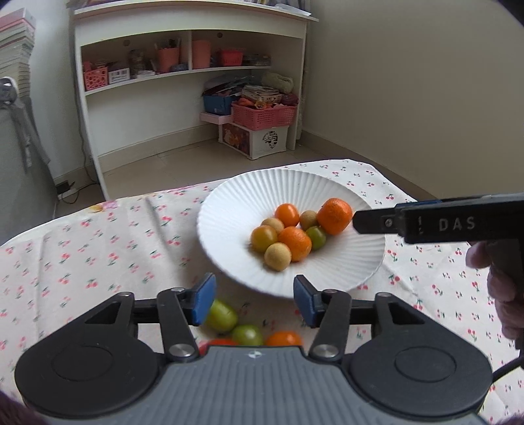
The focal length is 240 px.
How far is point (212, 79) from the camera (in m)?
1.168
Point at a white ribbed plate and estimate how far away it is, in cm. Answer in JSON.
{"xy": [350, 257], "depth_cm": 24.7}
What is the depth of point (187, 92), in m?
1.139
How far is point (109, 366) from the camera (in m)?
0.047
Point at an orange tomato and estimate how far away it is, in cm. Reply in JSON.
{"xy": [286, 213], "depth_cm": 28.9}
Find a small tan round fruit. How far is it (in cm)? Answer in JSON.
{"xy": [277, 257], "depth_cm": 22.9}
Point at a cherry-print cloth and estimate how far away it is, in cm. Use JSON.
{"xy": [137, 244], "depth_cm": 27.0}
